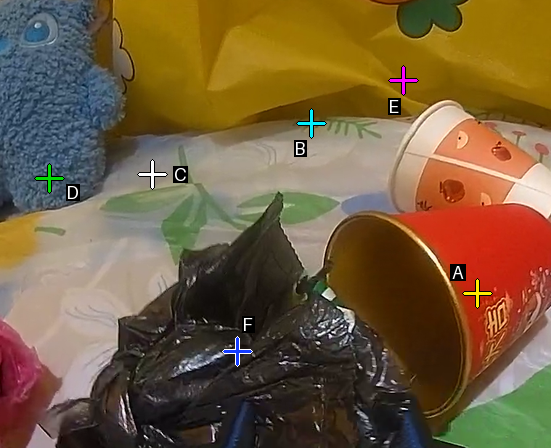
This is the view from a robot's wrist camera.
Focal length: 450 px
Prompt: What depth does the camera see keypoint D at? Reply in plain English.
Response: The depth at keypoint D is 29.4 centimeters.

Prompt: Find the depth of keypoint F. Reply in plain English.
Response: The estimated depth of keypoint F from the camera is 12.4 centimeters.

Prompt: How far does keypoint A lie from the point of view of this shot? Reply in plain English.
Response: From the viewpoint of this photo, keypoint A is 12.0 centimeters away.

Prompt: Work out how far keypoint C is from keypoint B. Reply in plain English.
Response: In the real scene, keypoint C and keypoint B are separated by 12.5 centimeters, point to point.

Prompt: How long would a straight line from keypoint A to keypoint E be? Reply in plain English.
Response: The 3D distance between keypoint A and keypoint E comes to 27.2 centimeters.

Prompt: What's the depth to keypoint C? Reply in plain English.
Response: In this image, the depth of keypoint C is roughly 31.9 centimeters.

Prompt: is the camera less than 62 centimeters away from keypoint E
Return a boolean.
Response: True

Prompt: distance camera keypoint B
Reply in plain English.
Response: The depth of keypoint B is 34.1 centimeters.

